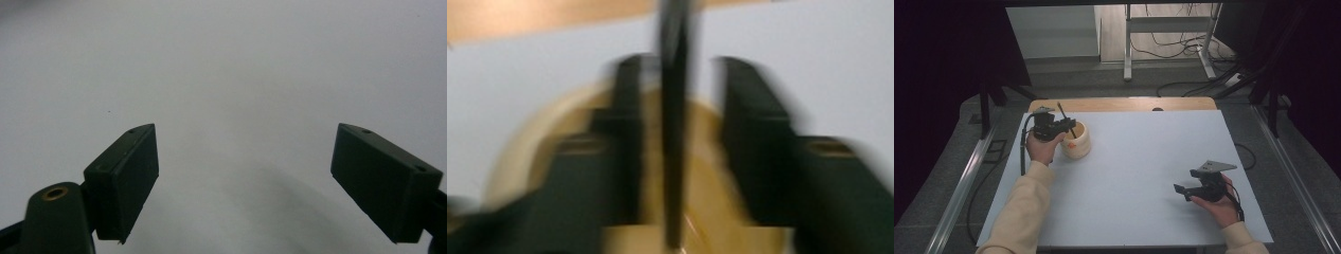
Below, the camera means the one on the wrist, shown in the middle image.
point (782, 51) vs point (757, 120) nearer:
Point (757, 120)
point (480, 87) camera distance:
23.2 cm
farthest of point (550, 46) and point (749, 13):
Point (749, 13)
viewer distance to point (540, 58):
25.9 cm
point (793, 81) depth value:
32.5 cm
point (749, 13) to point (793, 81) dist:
8.2 cm
